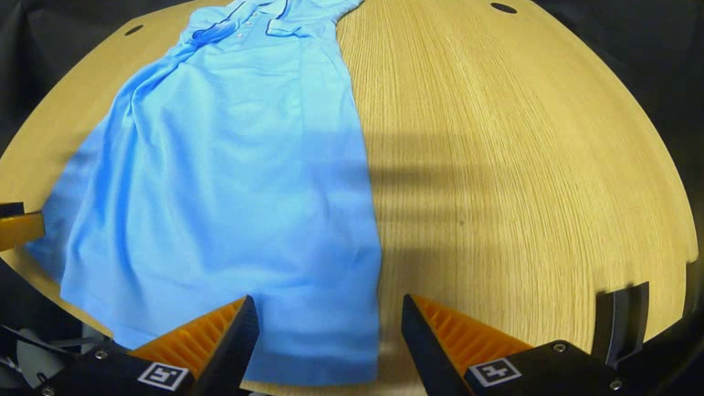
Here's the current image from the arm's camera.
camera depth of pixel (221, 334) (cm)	10.4
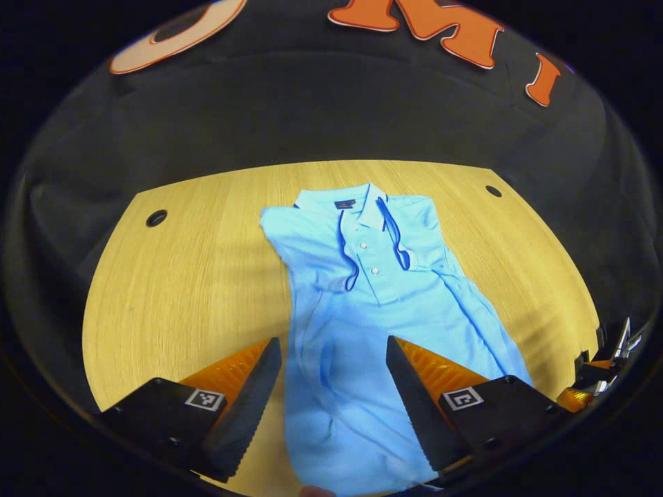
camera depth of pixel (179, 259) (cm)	30.1
